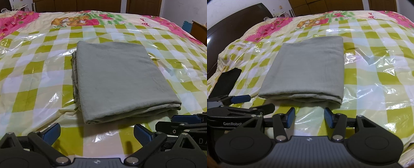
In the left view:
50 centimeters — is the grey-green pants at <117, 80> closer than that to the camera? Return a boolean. true
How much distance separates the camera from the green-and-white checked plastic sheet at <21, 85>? It's 23.1 centimeters away.
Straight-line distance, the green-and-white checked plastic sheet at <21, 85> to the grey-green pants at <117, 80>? Best guess: 21.6 centimeters.
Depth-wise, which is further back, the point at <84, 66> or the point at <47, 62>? That would be the point at <47, 62>.
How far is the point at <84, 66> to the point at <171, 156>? That's roughly 19.9 centimeters.
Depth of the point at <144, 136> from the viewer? It's about 11.1 centimeters away.
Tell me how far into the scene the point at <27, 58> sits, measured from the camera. Maybe 31.2 centimeters.
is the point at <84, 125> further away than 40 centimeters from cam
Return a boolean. false
